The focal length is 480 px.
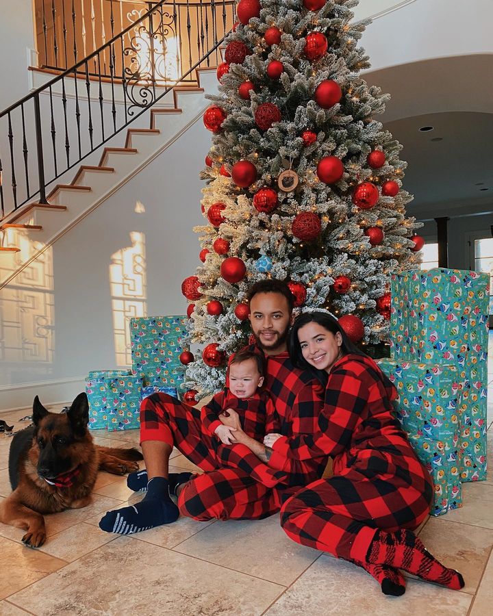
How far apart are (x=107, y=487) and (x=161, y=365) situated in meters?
1.30

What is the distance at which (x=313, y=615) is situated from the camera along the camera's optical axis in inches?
48.2

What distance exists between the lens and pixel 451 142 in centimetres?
695

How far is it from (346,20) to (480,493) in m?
2.45

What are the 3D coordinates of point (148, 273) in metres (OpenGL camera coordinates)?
(-0.88, 0.31, -4.38)

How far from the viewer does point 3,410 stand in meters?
3.89

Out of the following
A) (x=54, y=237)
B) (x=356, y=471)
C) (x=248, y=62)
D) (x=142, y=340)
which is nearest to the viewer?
(x=356, y=471)

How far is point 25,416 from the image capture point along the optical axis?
365 cm

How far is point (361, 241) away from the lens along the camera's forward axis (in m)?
2.48

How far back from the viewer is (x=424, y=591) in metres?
1.31

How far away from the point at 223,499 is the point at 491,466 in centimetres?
139

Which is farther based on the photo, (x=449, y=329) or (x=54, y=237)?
(x=54, y=237)

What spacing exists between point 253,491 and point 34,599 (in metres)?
0.77

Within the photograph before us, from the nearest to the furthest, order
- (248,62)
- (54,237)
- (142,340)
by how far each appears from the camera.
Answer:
(248,62)
(142,340)
(54,237)

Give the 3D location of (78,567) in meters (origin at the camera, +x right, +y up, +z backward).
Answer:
(-0.53, -0.82, -1.52)

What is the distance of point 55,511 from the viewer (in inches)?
75.8

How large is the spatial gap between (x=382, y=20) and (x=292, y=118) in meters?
1.74

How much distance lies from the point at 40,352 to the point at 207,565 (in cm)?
309

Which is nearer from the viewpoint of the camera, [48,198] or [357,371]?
[357,371]

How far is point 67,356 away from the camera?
13.8 feet

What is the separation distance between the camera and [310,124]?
8.23 ft

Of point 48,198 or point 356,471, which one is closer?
point 356,471

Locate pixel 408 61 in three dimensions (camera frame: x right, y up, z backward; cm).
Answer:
(120, 182, -357)
